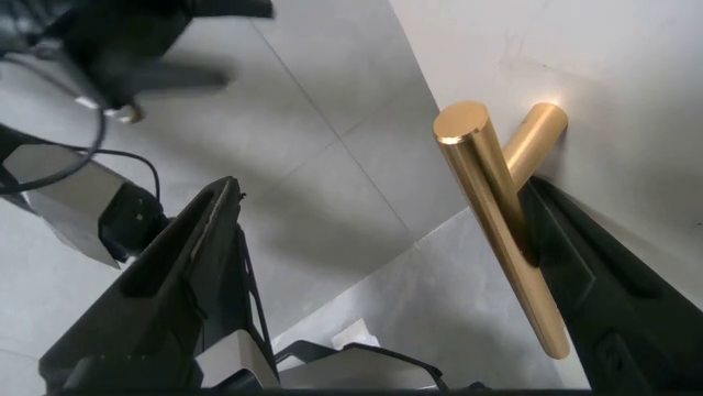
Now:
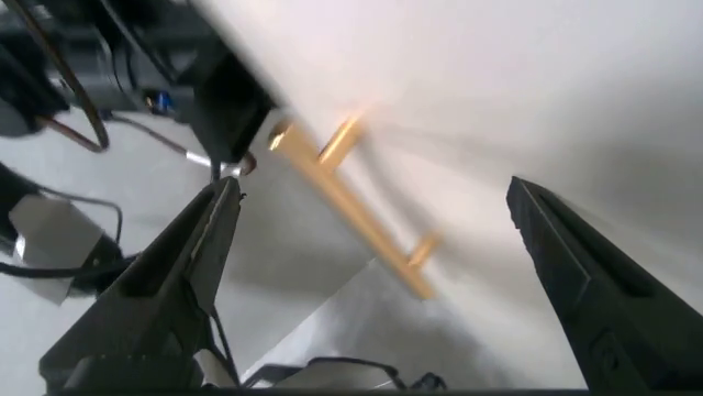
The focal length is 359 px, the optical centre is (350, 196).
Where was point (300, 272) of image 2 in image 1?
[341, 246]
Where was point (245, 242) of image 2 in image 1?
[288, 211]
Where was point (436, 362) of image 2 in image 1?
[479, 364]
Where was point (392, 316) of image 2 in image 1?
[436, 304]
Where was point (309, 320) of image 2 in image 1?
[345, 294]
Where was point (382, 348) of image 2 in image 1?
[422, 336]
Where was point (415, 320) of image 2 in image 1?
[461, 313]
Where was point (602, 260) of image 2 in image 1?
on the gripper
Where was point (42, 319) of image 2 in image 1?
[87, 268]
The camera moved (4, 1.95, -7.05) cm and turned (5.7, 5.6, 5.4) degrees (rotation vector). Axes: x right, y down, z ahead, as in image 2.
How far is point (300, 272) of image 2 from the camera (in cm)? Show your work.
Same point in image 1: (341, 246)
Lens distortion: small
Corrected for the turn = (341, 246) rotated by (-5.7, -5.6, -5.4) degrees = (312, 286)
Parallax in y = 286 - 272 = 14 px
Pixels from centre = 286 - 196 = 90 px
Depth = (focal length × move down - pixels from centre × move ahead) / parallax = (359 × 1.95 - 90 × (-7.05)) / 14 = (700.05 - (-634.5)) / 14 = 1334.55 / 14 = 95.3 cm
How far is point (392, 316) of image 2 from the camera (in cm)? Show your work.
Same point in image 1: (436, 304)
Lens distortion: small
Corrected for the turn = (436, 304) rotated by (-5.7, -5.6, -5.4) degrees = (413, 334)
Parallax in x = 413 - 392 = 21 px
Pixels from centre = 413 - 350 = 63 px
Depth = (focal length × move right - pixels from centre × move ahead) / parallax = (359 × 4 - 63 × (-7.05)) / 21 = (1436 - (-444.15)) / 21 = 1880.15 / 21 = 89.5 cm
